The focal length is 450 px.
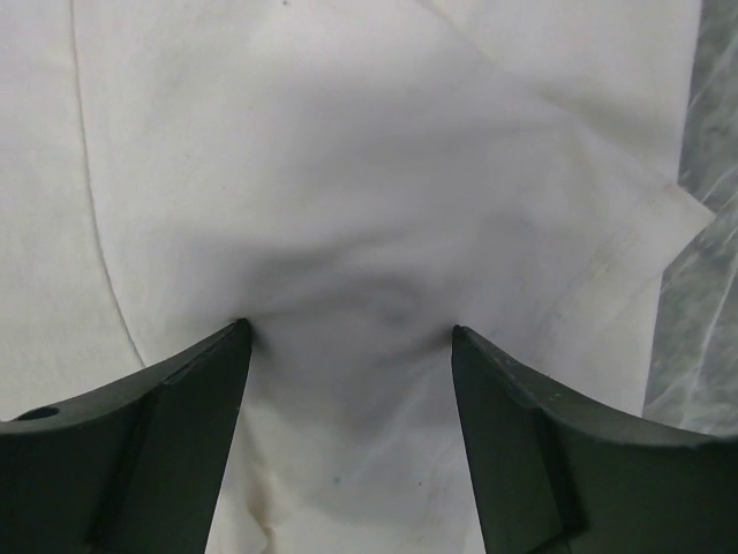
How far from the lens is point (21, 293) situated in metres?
0.145

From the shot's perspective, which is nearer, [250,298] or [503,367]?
[503,367]

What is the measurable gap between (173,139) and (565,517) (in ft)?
0.464

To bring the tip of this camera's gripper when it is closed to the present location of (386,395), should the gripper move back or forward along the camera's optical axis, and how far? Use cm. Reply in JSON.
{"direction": "forward", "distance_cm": 2.0}

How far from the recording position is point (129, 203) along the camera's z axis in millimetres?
143

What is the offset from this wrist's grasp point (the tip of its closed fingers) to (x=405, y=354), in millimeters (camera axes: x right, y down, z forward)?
(20, 10, 15)

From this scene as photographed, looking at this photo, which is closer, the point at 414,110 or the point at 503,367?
the point at 503,367

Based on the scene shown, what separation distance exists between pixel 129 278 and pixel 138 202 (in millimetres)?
26

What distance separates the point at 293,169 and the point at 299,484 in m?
0.121

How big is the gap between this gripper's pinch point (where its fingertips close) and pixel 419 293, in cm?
2.8

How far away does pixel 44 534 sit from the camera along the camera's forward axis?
2.42 inches

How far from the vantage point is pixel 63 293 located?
14.8cm

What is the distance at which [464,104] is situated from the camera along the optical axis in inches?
5.90

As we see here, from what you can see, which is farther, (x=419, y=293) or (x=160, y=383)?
(x=419, y=293)

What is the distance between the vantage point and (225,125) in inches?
5.61

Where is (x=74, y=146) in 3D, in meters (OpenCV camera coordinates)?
(-0.090, -0.041, 0.137)

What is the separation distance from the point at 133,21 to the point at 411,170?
0.094 meters

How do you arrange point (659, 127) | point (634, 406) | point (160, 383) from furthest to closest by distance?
point (634, 406)
point (659, 127)
point (160, 383)

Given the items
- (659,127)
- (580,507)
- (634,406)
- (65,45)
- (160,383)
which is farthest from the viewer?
(634,406)

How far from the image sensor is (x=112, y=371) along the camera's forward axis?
15.6 cm

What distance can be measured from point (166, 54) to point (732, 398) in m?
0.250

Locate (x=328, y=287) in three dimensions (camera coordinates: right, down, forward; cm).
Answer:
(-1.3, 0.3, 15.4)

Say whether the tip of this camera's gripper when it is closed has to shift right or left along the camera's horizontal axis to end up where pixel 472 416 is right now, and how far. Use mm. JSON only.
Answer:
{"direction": "right", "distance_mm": 34}

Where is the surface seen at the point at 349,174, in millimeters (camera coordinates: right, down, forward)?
(-6, -35, 150)

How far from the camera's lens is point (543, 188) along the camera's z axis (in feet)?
0.520

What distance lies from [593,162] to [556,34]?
44 millimetres

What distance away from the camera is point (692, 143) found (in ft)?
0.497
